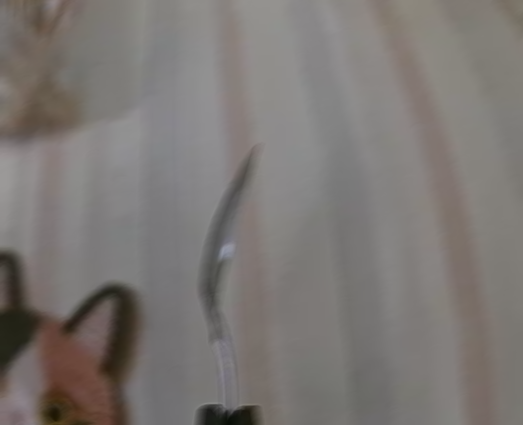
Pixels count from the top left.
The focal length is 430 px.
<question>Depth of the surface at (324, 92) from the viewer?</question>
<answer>19.1 centimeters</answer>
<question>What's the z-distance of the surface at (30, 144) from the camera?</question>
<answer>20.5 centimeters</answer>
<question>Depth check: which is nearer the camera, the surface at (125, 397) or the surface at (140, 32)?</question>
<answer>the surface at (125, 397)</answer>
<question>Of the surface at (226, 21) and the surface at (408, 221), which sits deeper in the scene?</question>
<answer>the surface at (226, 21)</answer>
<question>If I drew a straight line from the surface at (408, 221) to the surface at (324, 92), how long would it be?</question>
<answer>6.9 centimeters</answer>
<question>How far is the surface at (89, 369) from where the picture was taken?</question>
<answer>16.0 centimeters</answer>
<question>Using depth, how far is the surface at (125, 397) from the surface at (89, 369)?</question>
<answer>2.0 centimeters</answer>
